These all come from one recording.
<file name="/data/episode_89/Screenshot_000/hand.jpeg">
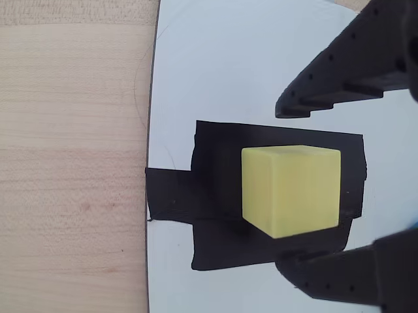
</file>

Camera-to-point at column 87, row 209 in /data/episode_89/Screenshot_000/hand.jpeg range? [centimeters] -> 15.1
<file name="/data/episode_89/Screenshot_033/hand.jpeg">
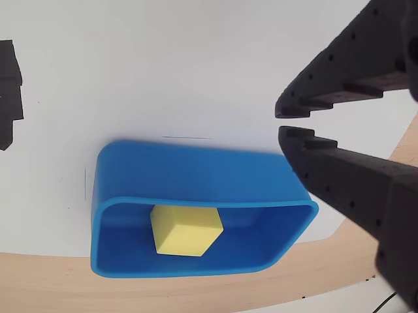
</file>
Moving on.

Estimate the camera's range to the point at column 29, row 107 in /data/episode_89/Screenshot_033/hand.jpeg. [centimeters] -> 22.3
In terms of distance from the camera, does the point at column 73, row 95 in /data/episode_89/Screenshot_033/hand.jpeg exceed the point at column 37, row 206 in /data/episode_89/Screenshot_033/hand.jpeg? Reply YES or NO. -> NO.
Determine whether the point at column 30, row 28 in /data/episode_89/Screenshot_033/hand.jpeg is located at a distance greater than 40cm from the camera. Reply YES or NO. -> NO.
